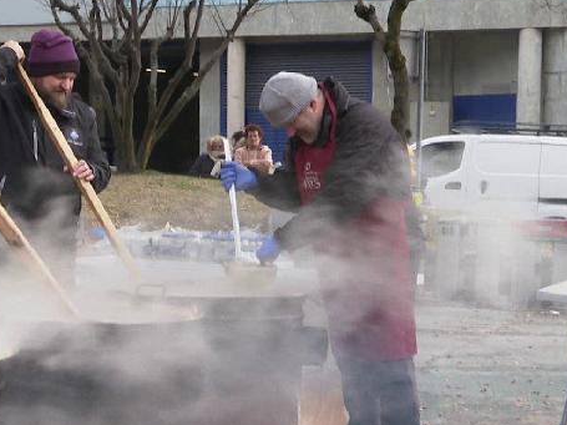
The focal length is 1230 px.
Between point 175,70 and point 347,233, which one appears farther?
point 175,70

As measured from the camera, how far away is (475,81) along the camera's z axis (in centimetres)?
2523

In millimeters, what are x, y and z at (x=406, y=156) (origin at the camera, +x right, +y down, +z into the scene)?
(520, -238, 5318)

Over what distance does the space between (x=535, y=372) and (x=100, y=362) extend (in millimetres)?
5496

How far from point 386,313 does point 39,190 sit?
156 cm

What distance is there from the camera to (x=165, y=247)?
310 inches

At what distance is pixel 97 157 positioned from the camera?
5.62m

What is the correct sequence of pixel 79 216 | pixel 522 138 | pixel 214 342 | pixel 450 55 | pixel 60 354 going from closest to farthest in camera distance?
pixel 60 354, pixel 214 342, pixel 79 216, pixel 522 138, pixel 450 55

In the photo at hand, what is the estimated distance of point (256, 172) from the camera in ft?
19.1

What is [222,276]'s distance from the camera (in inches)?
213

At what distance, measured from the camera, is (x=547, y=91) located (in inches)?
957

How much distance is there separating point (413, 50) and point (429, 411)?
17470 millimetres

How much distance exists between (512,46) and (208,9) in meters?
6.07

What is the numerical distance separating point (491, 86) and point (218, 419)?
68.7 ft

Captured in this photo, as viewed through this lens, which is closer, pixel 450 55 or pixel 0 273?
pixel 0 273

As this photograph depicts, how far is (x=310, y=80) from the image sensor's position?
16.9 ft

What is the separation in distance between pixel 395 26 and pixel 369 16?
0.68 m

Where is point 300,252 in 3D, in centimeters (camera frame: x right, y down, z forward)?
(8, 18, 551)

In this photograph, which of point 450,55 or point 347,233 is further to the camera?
point 450,55

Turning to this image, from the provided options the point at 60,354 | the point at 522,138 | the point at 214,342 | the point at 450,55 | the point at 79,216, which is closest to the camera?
the point at 60,354

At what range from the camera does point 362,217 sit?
16.9 feet

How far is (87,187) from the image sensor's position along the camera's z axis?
16.4 feet

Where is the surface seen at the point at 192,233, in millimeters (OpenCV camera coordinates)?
(-689, 160, 9321)
